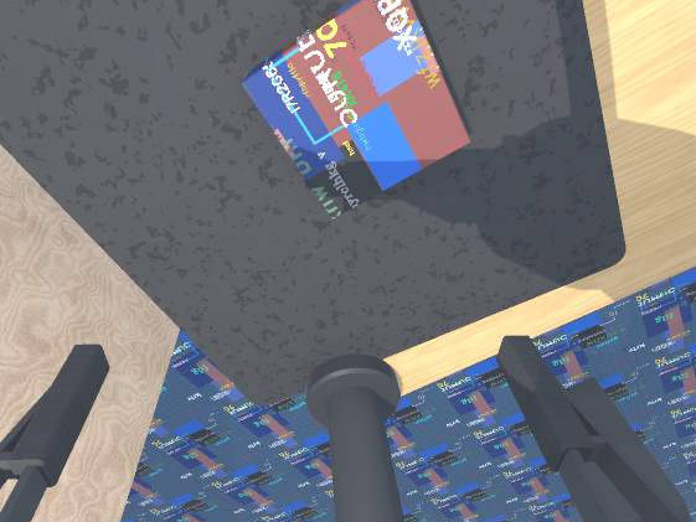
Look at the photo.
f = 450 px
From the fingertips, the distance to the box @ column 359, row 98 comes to 19.1 cm.
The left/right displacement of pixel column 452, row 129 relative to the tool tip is 9.2 cm to the right.
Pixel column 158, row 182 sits 24.0 cm from the gripper's fingertips.
